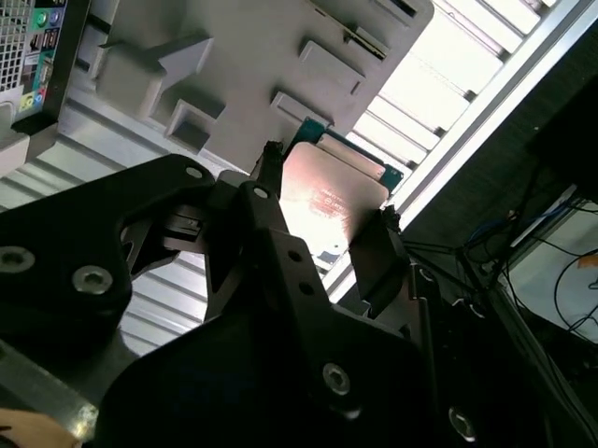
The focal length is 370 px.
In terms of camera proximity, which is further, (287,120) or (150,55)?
(287,120)

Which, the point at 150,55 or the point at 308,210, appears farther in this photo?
the point at 150,55

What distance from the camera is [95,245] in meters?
0.071

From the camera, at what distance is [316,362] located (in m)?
0.062

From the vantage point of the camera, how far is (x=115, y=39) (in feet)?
1.013

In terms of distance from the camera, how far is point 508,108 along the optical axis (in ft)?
1.094

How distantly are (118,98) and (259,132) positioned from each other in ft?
0.536

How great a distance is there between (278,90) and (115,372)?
11.81 inches

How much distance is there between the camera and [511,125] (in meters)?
1.182

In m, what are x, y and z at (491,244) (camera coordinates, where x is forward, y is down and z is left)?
(1.338, 0.079, -0.703)

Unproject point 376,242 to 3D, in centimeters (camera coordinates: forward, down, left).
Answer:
(14.2, 0.8, -3.0)

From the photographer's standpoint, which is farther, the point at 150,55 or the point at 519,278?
the point at 519,278

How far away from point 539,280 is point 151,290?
137.9 centimetres

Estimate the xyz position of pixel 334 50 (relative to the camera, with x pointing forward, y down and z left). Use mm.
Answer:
(308, -143, -31)

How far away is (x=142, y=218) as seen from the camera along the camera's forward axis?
0.288ft

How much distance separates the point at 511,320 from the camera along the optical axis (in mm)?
1132

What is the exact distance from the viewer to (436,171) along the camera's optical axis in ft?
1.209

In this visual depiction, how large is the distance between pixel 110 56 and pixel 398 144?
0.257 m

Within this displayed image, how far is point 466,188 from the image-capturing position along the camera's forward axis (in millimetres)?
1298

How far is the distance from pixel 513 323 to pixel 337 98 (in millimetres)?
1105

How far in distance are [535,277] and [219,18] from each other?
4.692 ft

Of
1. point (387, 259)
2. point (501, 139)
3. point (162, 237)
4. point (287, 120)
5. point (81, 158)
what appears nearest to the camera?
point (162, 237)

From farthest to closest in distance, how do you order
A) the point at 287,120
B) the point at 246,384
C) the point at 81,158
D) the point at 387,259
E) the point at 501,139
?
the point at 501,139
the point at 81,158
the point at 287,120
the point at 387,259
the point at 246,384
